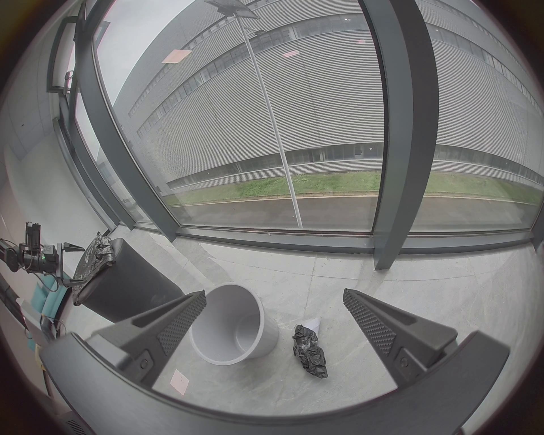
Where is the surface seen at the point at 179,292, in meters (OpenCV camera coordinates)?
(-0.467, 0.372, 0.621)

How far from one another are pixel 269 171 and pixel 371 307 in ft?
1.840

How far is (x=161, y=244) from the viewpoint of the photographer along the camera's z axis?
44.59 inches

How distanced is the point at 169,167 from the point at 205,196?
28.4cm

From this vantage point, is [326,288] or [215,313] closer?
[215,313]

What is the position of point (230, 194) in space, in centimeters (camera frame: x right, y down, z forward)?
(-20.7, -12.5, 71.7)

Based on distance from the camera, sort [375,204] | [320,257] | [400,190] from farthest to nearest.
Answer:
[320,257], [375,204], [400,190]

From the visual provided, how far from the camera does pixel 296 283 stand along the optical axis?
592 millimetres

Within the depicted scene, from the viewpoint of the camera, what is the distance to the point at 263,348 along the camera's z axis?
0.324m

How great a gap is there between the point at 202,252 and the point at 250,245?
0.355 metres

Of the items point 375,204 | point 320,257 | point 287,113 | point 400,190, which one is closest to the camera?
point 400,190

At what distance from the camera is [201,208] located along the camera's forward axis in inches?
34.62

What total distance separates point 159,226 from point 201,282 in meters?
0.628

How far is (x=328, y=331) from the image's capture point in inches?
16.33

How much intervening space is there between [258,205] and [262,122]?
0.377 m

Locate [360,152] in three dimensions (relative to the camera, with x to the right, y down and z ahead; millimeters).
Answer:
(284, -214, 406)

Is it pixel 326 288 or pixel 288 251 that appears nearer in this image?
pixel 326 288

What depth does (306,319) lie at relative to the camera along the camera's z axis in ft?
1.524

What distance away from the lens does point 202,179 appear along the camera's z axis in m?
0.706

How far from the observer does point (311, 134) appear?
1.388 ft

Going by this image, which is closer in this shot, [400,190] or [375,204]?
[400,190]

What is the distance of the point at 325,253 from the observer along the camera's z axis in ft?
2.148

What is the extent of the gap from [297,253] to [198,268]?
1.954ft
